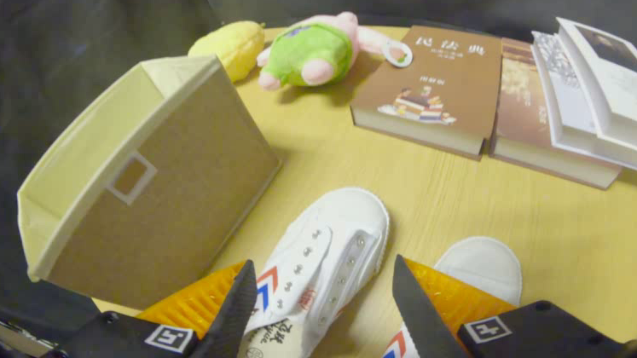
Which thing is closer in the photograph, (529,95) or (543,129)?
(543,129)

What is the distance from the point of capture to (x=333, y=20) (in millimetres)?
355

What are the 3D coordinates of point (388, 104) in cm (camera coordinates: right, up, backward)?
(8.2, 10.0, -31.1)

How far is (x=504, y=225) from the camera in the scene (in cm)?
22.7

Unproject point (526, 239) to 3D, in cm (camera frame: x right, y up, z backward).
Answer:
(19.9, -7.2, -21.0)

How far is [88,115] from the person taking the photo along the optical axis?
0.265 metres

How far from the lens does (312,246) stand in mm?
208

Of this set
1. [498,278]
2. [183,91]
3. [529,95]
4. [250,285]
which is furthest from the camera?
[529,95]

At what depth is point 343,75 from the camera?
0.394 meters

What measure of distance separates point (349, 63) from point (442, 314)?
0.383 m

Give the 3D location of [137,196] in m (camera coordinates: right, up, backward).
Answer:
(-0.145, -0.019, -0.192)

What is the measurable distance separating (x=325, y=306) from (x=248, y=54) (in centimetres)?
49.6

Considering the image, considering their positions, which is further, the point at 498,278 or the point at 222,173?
the point at 222,173

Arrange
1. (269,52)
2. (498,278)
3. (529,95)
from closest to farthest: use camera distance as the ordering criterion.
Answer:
1. (498,278)
2. (529,95)
3. (269,52)

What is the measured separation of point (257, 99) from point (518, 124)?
397 millimetres

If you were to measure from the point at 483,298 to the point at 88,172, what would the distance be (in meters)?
0.437

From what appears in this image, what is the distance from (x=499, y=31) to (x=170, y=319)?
2.512 feet

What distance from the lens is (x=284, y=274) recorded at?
205 millimetres

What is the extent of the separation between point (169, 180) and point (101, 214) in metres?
0.071

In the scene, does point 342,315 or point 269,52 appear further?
point 269,52

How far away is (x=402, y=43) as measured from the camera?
0.362 m

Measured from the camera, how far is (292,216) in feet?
0.998

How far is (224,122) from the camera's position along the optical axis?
0.252 meters
